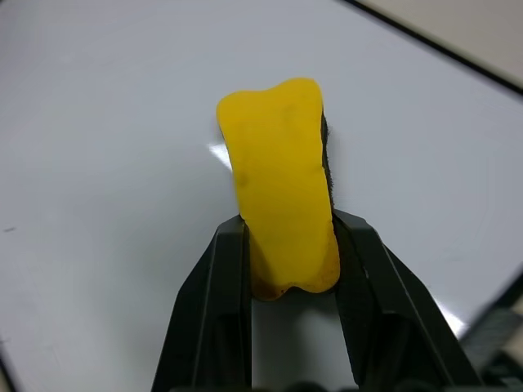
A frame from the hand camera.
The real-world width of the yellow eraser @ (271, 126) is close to 0.026 m.
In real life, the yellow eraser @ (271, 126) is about 0.062 m long.
